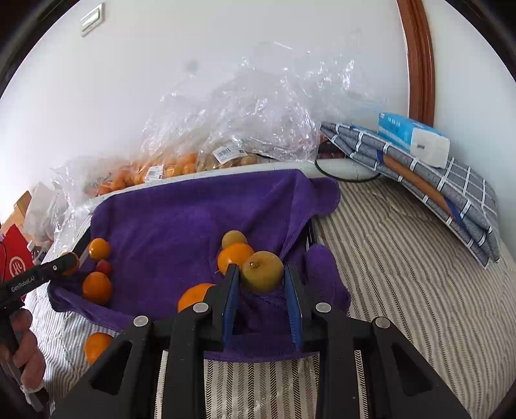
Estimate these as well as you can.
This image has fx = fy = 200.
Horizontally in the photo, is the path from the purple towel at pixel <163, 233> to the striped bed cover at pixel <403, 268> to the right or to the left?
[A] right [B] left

A

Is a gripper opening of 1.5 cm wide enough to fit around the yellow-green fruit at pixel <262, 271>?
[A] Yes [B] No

B

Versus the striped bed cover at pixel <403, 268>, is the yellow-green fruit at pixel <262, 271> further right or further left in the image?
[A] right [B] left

B

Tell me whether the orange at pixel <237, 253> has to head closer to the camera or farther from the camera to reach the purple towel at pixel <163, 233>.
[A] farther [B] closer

A

